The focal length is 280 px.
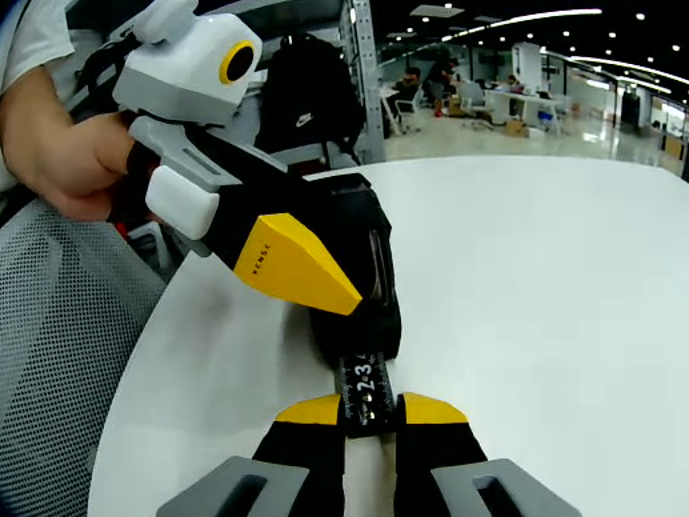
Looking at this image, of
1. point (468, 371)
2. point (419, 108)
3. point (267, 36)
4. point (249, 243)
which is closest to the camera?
point (249, 243)

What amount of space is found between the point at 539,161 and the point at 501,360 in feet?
1.520

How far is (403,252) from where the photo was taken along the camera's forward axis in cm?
24.9

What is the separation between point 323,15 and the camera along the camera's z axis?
2.855 feet

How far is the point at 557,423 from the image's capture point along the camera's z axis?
0.096m

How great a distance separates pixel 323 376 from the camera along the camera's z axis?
0.515 feet

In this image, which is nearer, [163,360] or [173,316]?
[163,360]

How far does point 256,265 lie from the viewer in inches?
3.94

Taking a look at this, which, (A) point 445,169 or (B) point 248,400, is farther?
(A) point 445,169

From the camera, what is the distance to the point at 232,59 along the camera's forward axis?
10.6cm

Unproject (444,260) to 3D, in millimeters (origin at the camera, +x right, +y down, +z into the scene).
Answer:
(84, 2, 228)

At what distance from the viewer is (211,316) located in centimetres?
21.4

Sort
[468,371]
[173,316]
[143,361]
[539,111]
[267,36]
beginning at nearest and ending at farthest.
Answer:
[468,371] < [143,361] < [173,316] < [267,36] < [539,111]

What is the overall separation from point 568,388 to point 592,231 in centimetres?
20.9

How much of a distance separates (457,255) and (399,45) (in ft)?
19.430

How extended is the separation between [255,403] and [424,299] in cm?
13.4

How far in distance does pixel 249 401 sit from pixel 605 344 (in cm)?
23.0

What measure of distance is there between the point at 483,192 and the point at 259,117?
1.025 metres

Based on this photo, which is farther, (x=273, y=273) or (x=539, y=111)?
(x=539, y=111)

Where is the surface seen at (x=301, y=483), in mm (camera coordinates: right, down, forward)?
(-12, 53, 50)

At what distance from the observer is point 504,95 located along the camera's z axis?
11.303ft

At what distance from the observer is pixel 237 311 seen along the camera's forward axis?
21.6cm

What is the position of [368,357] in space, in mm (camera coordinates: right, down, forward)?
(12, 53, 143)
